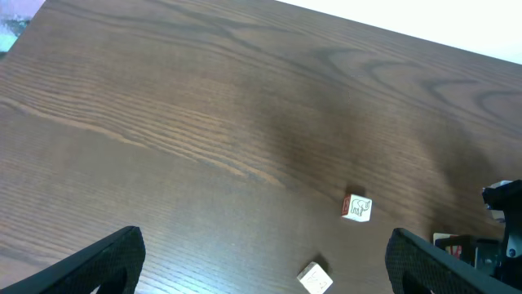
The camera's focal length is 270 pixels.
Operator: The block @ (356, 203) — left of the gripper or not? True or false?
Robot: false
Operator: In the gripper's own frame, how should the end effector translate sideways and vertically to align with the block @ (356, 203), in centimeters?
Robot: 12.9 cm right, 15.8 cm down
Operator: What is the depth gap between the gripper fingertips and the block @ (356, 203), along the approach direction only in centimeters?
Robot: 22.3 cm
